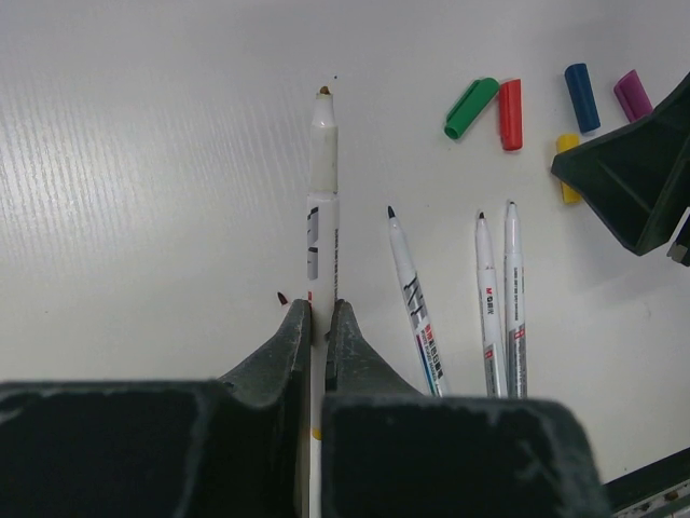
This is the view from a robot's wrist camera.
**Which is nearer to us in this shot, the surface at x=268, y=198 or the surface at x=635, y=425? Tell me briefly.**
The surface at x=268, y=198 is in front.

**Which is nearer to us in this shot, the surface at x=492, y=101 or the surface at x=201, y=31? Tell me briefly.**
The surface at x=201, y=31 is in front.

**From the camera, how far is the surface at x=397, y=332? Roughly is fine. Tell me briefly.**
23 centimetres or so.

